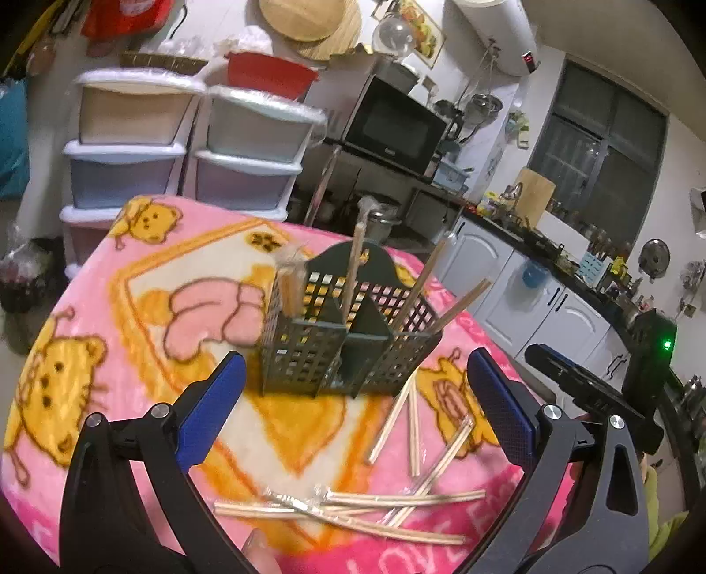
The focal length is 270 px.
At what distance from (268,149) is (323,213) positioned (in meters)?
0.540

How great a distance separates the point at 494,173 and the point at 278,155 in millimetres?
1961

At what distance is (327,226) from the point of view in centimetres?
119.5

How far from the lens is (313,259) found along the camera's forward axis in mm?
275

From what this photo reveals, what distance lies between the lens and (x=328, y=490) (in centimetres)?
18.8

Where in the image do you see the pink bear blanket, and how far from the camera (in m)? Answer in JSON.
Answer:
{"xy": [133, 318], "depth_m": 0.251}

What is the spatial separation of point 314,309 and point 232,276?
18.5cm

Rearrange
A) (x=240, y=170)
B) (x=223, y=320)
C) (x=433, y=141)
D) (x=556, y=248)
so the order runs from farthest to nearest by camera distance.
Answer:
1. (x=556, y=248)
2. (x=433, y=141)
3. (x=240, y=170)
4. (x=223, y=320)

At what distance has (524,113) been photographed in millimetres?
1622

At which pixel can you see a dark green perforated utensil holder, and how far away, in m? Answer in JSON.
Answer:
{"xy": [344, 336], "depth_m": 0.241}

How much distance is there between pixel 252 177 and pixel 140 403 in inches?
26.29

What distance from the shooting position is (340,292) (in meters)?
0.301

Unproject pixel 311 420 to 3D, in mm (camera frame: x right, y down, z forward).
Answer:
(-43, 146, 257)

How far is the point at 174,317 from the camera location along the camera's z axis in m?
0.288

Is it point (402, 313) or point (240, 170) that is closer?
point (402, 313)

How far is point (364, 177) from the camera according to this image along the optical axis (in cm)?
146.3

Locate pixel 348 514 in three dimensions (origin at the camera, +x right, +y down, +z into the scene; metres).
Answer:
(-0.003, 0.204, 0.174)

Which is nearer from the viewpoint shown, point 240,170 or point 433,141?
point 240,170

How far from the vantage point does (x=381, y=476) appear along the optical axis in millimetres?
224
